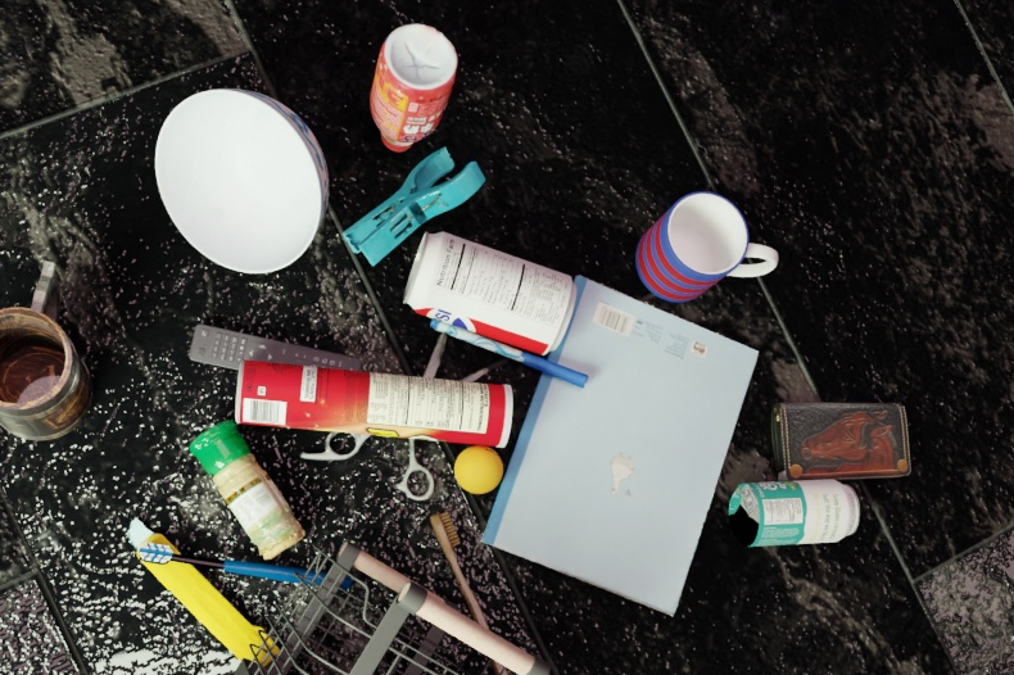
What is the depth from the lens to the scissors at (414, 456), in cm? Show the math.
Opposite edges: (304, 459), (447, 336)
Actual span parallel to the image plane ≈ 15.6 cm
Apparent span = sqrt((447 - 304)^2 + (459 - 336)^2) = 189 px
Focal length ≈ 1180 px
Depth = focal length * actual span / apparent span = 1180 * 15.6 / 189 = 97.4 cm
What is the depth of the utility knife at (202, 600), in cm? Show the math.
Opposite edges: (128, 528), (269, 660)
Actual span parallel to the image plane ≈ 15.1 cm
Apparent span = sqrt((269 - 128)^2 + (660 - 528)^2) = 193 px
Depth = focal length * actual span / apparent span = 1180 * 15.1 / 193 = 92.3 cm
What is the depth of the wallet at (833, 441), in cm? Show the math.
Opposite edges: (772, 439), (909, 439)
Actual span parallel to the image plane ≈ 12.3 cm
Apparent span = 909 - 772 = 137 px
Depth = focal length * actual span / apparent span = 1180 * 12.3 / 137 = 105.9 cm
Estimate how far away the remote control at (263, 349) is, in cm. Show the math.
Opposite edges: (192, 334), (361, 370)
Actual span parallel to the image plane ≈ 14.1 cm
Apparent span = sqrt((361 - 192)^2 + (370 - 334)^2) = 173 px
Depth = focal length * actual span / apparent span = 1180 * 14.1 / 173 = 96.2 cm
